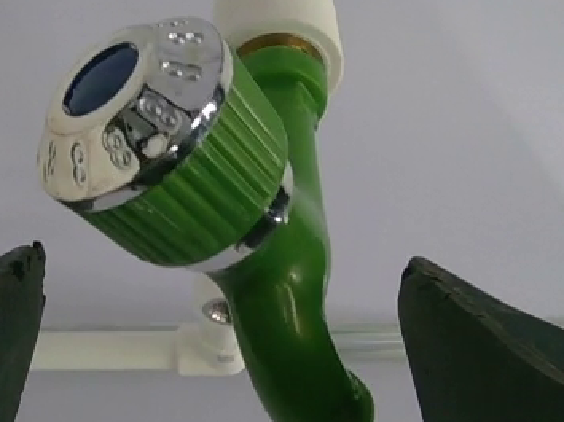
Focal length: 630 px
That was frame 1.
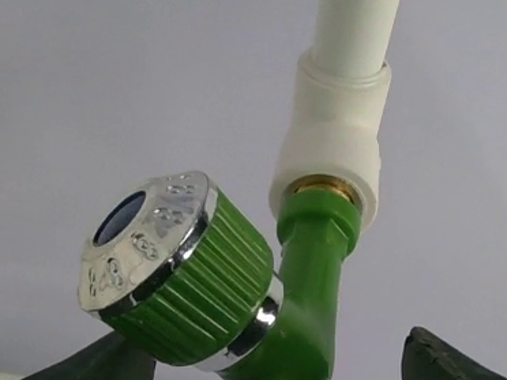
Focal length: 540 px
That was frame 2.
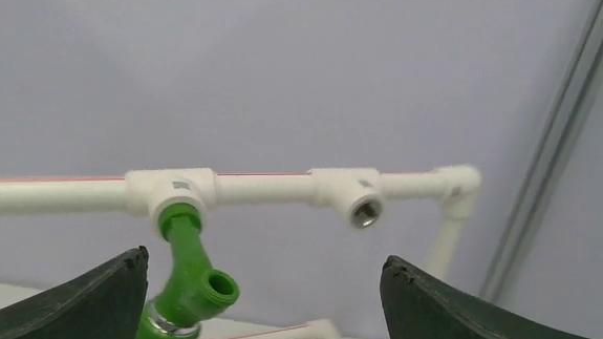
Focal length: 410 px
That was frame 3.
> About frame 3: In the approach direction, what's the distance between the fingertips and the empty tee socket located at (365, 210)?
0.132m
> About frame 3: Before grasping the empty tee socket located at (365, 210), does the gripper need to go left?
Nope
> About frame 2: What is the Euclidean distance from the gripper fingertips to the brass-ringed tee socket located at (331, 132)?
0.069m
